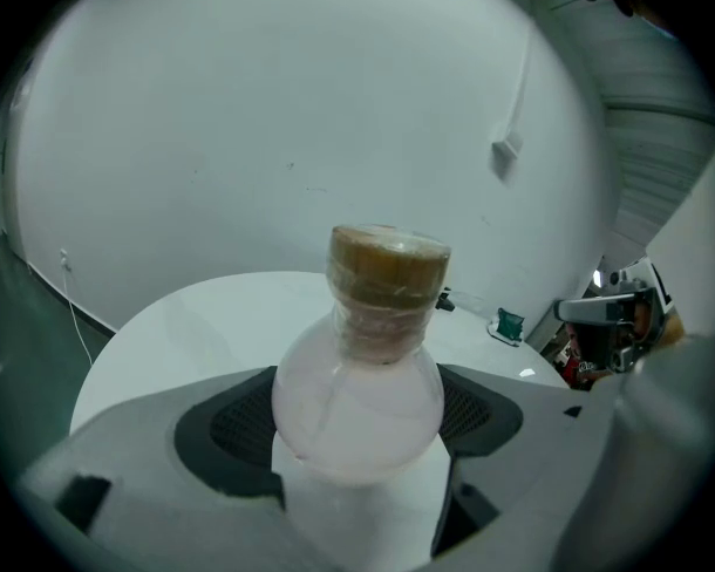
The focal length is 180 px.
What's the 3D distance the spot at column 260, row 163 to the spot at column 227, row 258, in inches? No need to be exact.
about 10 inches
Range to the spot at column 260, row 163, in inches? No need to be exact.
about 13 inches
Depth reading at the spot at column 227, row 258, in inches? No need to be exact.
about 16 inches
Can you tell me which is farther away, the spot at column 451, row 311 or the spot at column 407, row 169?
the spot at column 451, row 311
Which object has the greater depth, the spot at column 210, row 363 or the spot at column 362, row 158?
the spot at column 362, row 158
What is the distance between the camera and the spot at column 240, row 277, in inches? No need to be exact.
about 12 inches
